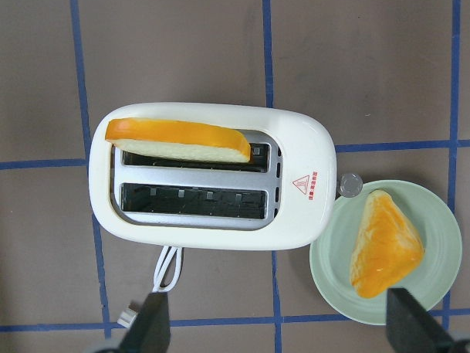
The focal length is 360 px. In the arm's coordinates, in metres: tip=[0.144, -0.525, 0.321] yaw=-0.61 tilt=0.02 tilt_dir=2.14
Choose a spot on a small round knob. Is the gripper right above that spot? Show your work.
Small round knob: pixel (351, 184)
Where the gripper would land: (266, 217)
Offset right in the image: about 0.080 m
Offset up in the image: about 0.025 m
Image right, in the arm's axes = (cos(yaw), sin(yaw)) = (cos(-0.61), sin(-0.61)) = (0.820, -0.573)
Image up, in the arm's axes = (-sin(yaw), cos(yaw)) = (0.573, 0.820)
Move = offset right * image right + offset up * image up = 0.080 * (0.820, -0.573) + 0.025 * (0.573, 0.820) = (0.080, -0.025) m
Target = tip + move = (0.144, -0.525) + (0.080, -0.025) = (0.224, -0.550) m
Length of the move = sqrt(0.080^2 + (-0.025)^2) = 0.084 m
Lined up (within 0.02 m)? 0.084 >= 0.02, so no
